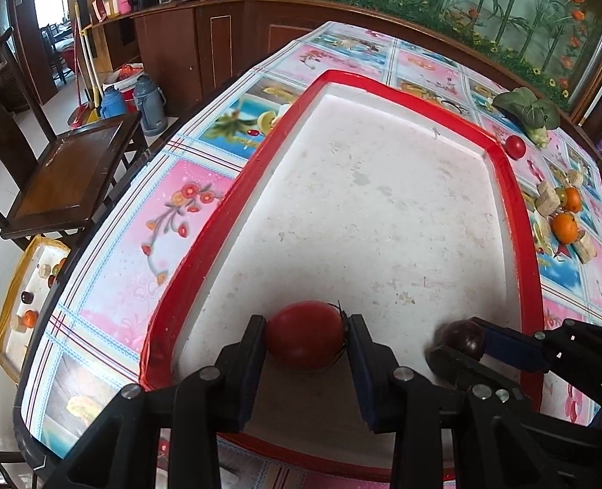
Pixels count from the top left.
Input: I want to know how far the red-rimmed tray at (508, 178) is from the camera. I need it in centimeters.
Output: 18.8 cm or so.
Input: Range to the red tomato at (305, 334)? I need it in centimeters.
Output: Maybe 9.9 cm.
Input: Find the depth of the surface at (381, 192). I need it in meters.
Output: I'd estimate 0.181 m.
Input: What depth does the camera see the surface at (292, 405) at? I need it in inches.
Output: 4.2 in or so.
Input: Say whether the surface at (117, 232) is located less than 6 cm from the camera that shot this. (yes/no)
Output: no
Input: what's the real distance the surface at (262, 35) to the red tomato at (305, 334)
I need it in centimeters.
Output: approx 140.5 cm
